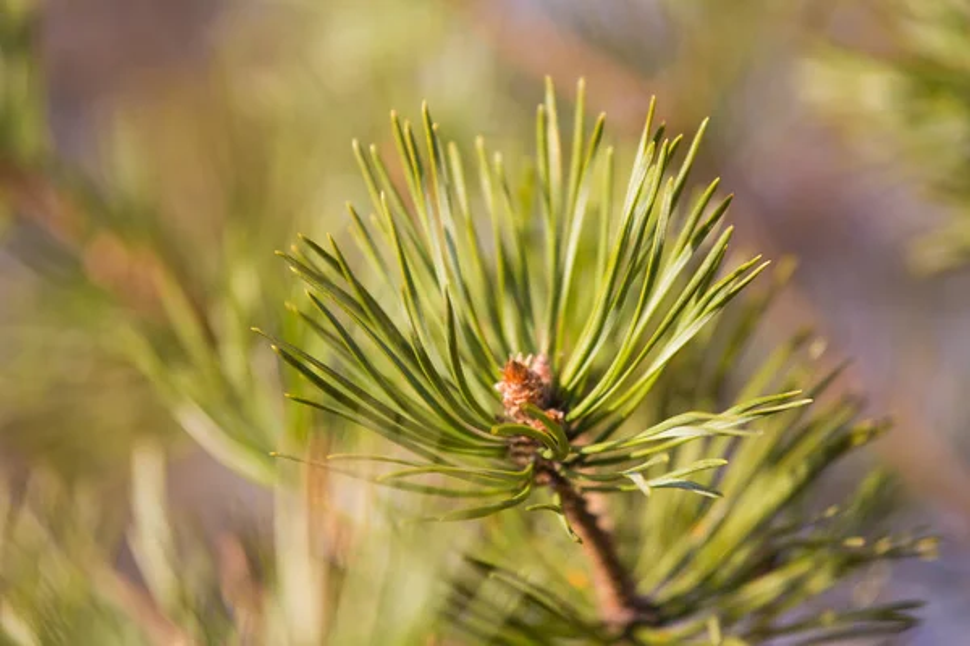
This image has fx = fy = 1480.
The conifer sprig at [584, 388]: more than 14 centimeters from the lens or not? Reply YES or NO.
YES.

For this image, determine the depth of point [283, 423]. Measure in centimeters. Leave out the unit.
27.9

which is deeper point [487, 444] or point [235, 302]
point [235, 302]

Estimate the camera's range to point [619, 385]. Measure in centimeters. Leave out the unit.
21.4

